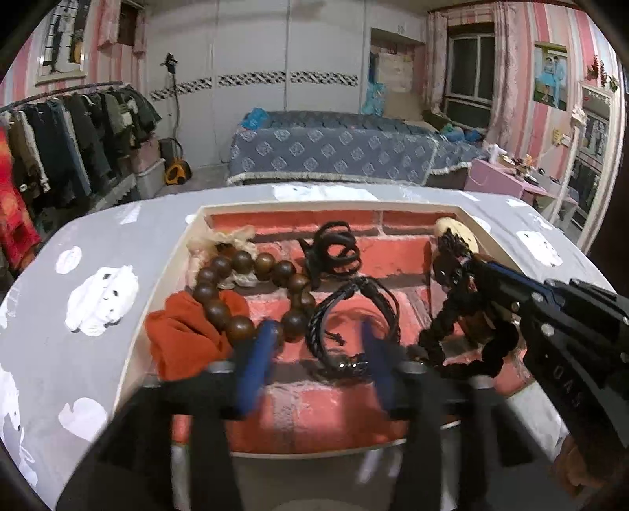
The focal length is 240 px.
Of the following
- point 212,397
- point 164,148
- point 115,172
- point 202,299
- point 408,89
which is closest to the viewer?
point 212,397

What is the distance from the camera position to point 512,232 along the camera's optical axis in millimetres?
292

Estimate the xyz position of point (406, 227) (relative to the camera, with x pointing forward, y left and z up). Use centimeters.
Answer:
(28.5, -11.3, 3.9)

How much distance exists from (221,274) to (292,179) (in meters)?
1.22

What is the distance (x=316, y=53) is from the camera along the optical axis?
7.495 ft

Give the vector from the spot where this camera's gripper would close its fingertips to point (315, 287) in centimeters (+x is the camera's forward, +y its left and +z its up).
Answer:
(6.1, -0.1, 1.2)

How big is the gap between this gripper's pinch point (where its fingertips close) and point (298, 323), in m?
0.03

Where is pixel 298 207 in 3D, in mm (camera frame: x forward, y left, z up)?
(265, 18, 57)

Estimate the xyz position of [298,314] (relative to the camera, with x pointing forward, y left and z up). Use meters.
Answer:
(0.158, 0.011, -0.037)

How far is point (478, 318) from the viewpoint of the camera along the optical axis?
0.15 meters

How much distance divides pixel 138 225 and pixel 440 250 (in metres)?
0.38

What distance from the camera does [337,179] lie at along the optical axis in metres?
1.37

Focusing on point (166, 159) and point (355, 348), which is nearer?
point (355, 348)

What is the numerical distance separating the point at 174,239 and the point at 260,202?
115 mm

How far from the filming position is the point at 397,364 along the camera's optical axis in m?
0.08

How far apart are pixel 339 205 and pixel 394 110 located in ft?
11.63

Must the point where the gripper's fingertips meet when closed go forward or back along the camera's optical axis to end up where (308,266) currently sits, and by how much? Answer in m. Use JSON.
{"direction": "forward", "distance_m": 0.056}

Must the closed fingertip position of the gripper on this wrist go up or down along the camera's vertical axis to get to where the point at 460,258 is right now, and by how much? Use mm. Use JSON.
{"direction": "up", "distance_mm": 34}

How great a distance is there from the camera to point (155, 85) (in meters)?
2.05

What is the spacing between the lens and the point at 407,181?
1.45 m

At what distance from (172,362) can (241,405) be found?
49 mm

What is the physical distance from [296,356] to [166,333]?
88mm

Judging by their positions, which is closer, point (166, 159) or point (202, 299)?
point (202, 299)

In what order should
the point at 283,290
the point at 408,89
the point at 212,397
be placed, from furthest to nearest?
1. the point at 408,89
2. the point at 283,290
3. the point at 212,397

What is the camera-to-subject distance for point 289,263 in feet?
0.65

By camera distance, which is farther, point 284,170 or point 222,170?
point 222,170

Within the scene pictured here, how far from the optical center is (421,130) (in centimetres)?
226.3
